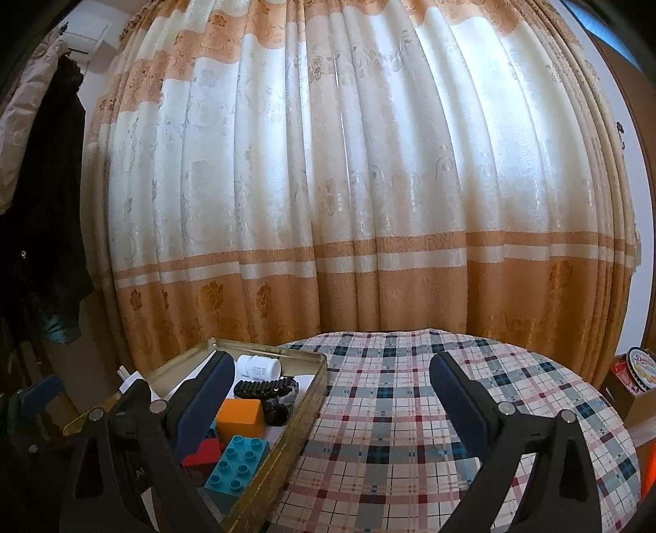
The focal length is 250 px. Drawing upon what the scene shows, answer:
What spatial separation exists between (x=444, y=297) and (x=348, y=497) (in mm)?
400

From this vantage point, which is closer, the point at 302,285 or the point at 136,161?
the point at 302,285

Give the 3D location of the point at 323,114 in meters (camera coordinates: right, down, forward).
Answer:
(-0.017, -0.377, 0.476)

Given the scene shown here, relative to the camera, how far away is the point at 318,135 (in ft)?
1.621

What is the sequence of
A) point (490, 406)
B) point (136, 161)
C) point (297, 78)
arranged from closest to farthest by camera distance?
point (490, 406) → point (297, 78) → point (136, 161)

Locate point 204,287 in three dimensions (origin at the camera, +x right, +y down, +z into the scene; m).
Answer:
(-0.343, 0.013, 0.627)

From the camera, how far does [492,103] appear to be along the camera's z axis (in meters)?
0.403

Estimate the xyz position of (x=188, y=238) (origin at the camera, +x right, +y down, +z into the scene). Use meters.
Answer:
(-0.379, -0.119, 0.590)

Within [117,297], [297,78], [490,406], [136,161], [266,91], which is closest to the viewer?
[490,406]

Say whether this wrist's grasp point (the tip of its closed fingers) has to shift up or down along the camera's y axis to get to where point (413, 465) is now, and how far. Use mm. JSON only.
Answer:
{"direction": "down", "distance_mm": 129}

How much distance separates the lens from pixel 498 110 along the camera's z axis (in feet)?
1.324

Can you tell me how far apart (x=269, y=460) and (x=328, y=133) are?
56.7cm

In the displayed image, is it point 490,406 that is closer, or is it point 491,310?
point 490,406

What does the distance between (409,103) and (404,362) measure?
50.7 cm

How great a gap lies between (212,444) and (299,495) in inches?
3.36

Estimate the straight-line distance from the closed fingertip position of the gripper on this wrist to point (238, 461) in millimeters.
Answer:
118

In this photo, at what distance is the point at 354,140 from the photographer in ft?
1.528

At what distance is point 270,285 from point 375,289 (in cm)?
24.6

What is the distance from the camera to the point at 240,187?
520 mm

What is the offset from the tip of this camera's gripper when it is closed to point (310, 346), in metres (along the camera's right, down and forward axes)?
(-0.038, 0.077, 0.308)

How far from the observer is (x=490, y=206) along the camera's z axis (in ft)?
1.392

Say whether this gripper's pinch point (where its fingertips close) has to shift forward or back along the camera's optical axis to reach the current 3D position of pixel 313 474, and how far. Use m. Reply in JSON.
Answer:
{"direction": "forward", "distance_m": 0.048}

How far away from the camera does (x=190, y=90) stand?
0.513m

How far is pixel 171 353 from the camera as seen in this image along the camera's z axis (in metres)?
0.775

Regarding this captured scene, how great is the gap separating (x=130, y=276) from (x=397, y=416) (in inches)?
37.34

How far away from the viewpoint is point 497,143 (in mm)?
436
